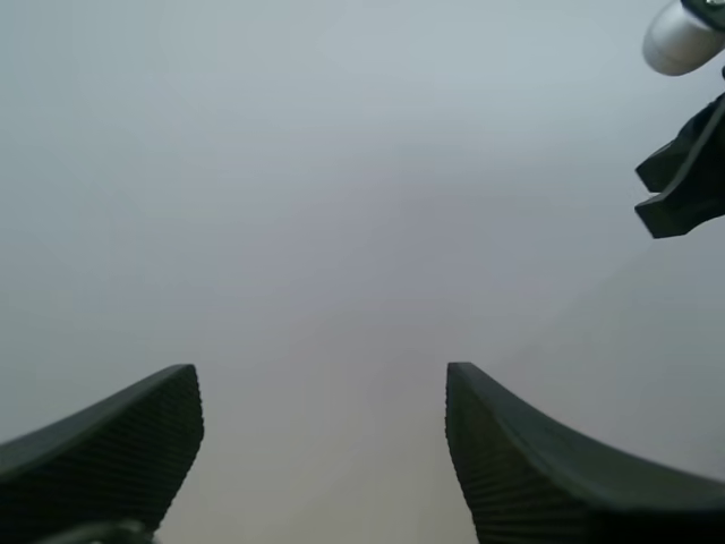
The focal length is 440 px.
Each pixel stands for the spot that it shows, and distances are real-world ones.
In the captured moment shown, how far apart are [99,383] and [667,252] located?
649 mm

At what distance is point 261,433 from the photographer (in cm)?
49.2

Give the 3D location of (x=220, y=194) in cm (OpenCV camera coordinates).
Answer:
(-15.9, -8.1, 46.6)

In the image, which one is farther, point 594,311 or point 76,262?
point 594,311

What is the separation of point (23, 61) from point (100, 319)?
10.91 inches

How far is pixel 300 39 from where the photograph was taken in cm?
46.6

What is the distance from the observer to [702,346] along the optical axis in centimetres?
52.7

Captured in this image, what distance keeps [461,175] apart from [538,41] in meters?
0.174

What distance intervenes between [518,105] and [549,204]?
114mm

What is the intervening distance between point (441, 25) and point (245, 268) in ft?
1.102

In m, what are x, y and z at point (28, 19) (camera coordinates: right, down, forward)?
(-0.349, -0.257, 0.448)

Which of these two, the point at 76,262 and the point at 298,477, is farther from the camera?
the point at 298,477

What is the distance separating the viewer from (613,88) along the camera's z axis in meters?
0.494

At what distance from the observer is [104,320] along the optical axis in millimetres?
451

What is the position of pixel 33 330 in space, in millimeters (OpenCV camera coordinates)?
(-345, 61, 446)

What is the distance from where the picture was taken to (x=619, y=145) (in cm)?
49.6

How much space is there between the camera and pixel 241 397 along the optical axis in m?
0.482

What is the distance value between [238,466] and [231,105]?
15.77 inches

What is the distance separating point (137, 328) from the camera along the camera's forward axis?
0.456 m

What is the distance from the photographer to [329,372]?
486mm
